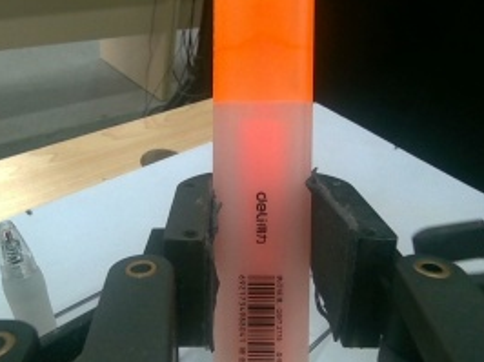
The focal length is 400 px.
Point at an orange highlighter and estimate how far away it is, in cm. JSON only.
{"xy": [264, 11], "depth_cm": 9.1}
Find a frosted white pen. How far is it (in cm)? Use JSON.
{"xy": [26, 291], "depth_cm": 11.7}
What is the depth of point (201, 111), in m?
0.53
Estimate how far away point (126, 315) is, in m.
0.06
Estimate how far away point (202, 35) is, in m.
1.66
